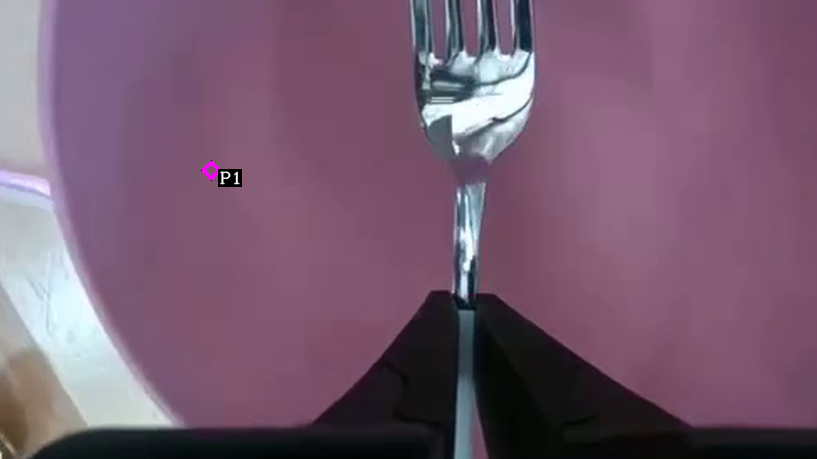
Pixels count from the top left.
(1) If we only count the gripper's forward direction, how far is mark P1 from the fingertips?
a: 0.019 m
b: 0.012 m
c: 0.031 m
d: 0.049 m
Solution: c
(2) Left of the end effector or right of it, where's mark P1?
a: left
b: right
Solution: a
